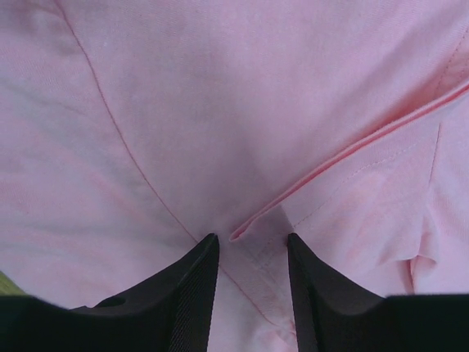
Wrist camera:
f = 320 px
For the next grasp on the cloth at (164, 123), shift left or shift right?
Hmm, left.

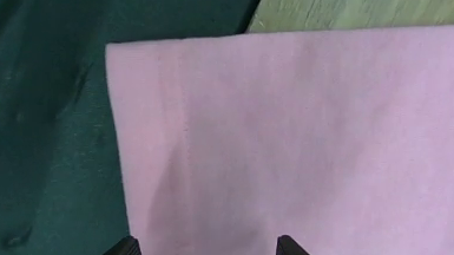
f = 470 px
For the next grasp on the cloth at (426, 156), shift left or shift right?
Hmm, right.

